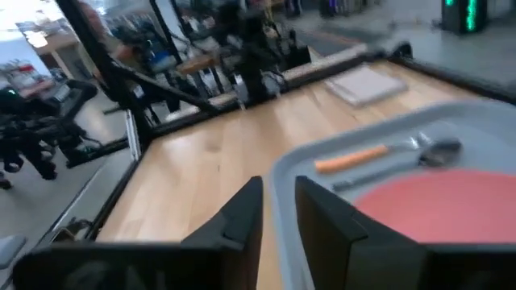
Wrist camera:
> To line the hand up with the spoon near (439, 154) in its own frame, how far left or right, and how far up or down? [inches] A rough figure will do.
right 9, down 3
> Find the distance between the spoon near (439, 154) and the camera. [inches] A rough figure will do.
13
